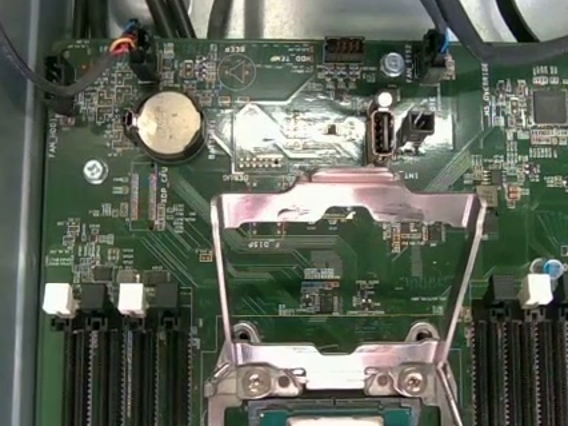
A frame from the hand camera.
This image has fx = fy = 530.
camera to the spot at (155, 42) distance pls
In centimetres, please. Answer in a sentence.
The distance between the lens and the spot at (155, 42) is 17.5 centimetres.
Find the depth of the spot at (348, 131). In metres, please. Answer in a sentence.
The spot at (348, 131) lies at roughly 0.172 metres from the camera.
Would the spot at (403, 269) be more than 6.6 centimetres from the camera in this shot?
Yes.
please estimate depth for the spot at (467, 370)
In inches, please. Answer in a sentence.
Along the camera's viewing axis, the spot at (467, 370) is 6.2 inches out.
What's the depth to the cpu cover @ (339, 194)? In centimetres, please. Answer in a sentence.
The distance between the lens and the cpu cover @ (339, 194) is 16.6 centimetres.
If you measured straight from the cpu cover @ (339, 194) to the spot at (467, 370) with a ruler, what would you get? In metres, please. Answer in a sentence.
In the real scene, the cpu cover @ (339, 194) and the spot at (467, 370) are separated by 0.067 metres, point to point.
